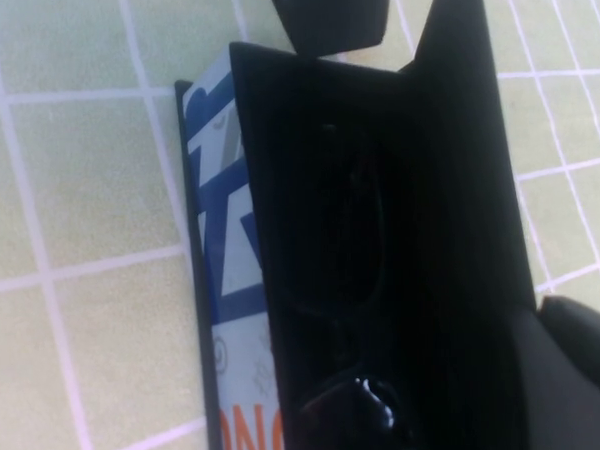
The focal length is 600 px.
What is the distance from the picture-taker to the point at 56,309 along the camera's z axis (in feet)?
0.539

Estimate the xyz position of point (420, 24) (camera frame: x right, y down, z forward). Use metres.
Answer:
(0.058, -0.097, 0.296)

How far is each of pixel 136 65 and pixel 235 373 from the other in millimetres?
108

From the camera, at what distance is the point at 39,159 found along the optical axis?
6.85 inches

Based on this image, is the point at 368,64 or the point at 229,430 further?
the point at 368,64

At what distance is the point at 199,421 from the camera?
6.95 inches

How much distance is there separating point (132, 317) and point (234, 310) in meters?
0.030

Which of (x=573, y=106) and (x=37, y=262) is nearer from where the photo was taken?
(x=37, y=262)

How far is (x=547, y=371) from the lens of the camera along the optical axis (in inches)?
3.22

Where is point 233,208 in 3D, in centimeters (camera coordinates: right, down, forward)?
(-1.8, -0.5, 16.8)

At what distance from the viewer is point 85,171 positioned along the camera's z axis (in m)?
0.180

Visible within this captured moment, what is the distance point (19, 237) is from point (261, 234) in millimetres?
66

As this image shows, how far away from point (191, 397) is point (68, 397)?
3.4 cm

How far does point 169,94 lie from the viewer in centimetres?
20.7

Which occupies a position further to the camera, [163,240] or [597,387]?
[163,240]

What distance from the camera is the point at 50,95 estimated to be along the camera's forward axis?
0.184m

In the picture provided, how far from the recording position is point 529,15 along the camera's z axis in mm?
352
